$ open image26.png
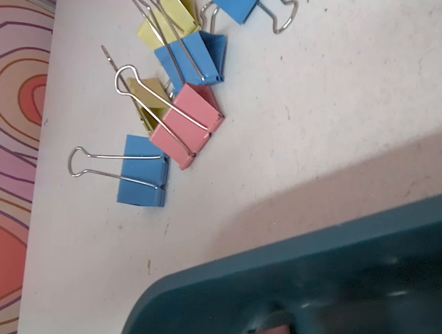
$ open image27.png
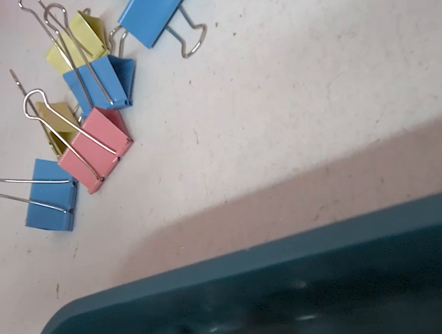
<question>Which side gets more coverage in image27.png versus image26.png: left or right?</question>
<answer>right</answer>
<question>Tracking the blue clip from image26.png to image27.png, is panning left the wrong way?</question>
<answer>no</answer>
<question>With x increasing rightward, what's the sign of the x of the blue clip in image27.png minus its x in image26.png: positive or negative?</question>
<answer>negative</answer>
